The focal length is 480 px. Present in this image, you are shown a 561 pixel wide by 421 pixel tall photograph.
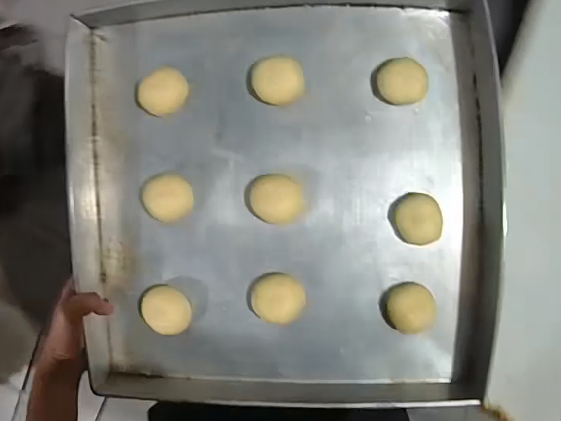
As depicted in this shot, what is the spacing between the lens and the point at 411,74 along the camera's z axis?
1.674ft

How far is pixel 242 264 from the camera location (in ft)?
1.750

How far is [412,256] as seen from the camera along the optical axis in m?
0.523

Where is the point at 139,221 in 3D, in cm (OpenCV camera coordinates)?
(-15.8, 1.1, 52.5)

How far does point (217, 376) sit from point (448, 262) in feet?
1.002

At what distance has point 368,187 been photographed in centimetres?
52.3

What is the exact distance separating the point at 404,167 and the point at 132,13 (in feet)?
1.153

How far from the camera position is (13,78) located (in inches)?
38.95

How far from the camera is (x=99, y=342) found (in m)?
0.521

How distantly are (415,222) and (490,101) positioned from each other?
0.523 ft

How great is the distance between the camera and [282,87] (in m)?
0.507

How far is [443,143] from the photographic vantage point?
0.516 metres

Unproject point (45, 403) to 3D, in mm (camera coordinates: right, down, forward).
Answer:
(-240, 197, 423)

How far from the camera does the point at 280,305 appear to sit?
0.513 metres

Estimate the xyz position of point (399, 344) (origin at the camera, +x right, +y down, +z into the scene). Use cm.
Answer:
(14.1, 15.0, 52.9)
